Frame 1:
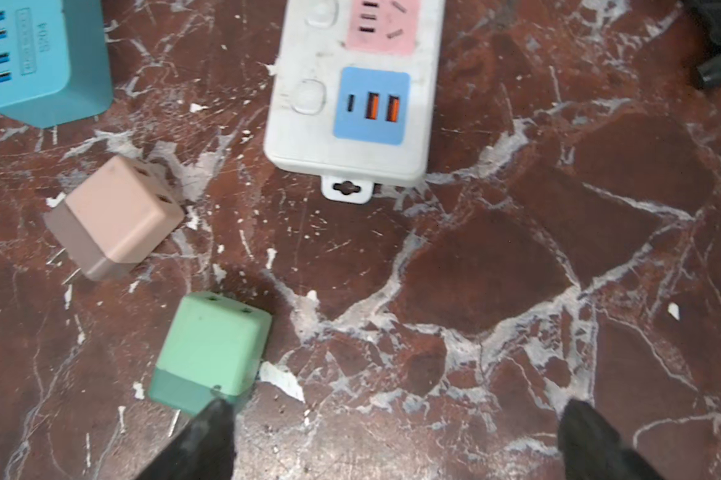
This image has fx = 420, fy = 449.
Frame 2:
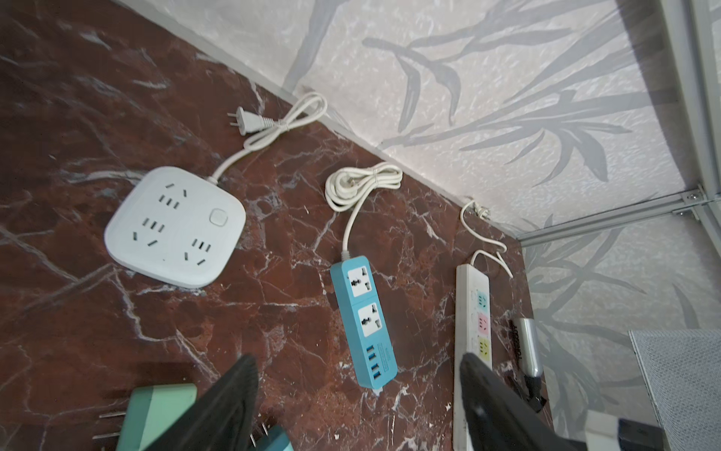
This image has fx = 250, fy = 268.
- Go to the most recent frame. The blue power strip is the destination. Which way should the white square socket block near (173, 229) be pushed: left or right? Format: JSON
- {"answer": "right"}
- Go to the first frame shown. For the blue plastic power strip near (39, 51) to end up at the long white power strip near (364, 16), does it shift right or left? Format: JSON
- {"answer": "right"}
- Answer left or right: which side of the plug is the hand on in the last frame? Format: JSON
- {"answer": "right"}
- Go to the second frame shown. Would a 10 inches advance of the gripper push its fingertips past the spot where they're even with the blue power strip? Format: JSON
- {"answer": true}
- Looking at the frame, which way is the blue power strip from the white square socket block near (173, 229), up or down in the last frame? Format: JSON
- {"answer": "down"}
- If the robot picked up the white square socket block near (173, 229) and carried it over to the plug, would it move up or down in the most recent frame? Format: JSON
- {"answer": "up"}
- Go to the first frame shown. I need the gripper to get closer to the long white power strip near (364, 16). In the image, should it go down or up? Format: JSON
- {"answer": "up"}
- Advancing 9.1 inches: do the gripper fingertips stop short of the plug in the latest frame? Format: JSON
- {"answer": true}
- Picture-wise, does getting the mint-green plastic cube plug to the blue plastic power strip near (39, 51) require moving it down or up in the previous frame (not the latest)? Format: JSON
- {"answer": "up"}
